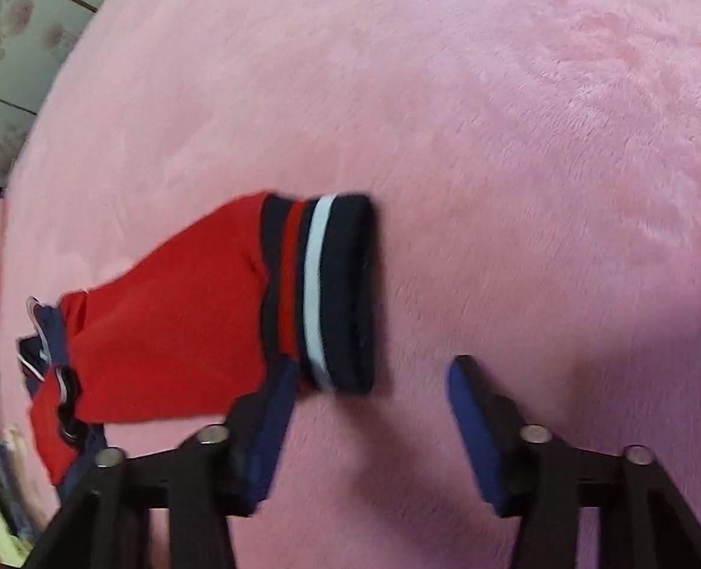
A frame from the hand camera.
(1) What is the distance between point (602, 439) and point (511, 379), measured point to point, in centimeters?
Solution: 4.2 cm
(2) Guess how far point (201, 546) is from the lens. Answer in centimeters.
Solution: 4.3 cm
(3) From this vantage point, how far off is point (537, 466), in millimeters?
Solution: 61 mm
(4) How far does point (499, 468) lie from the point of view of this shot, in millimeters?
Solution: 66 mm
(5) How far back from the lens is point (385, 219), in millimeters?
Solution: 140 mm
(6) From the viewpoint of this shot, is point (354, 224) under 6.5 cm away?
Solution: No
